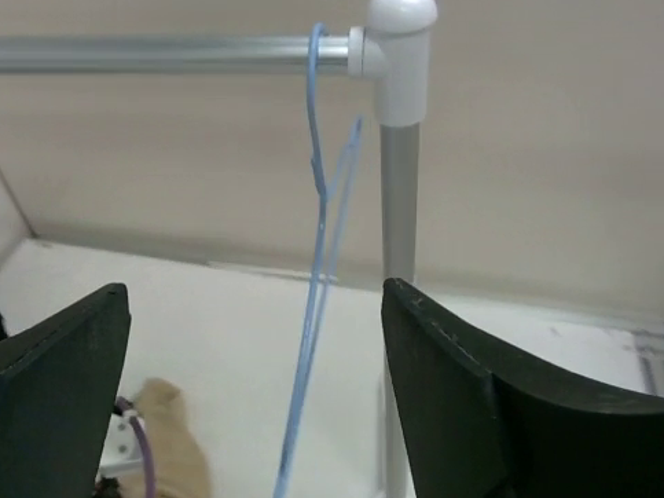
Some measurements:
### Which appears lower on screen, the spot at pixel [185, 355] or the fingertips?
the spot at pixel [185, 355]

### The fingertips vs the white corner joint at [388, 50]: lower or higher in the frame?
lower

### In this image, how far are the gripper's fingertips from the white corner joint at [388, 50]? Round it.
~14 centimetres

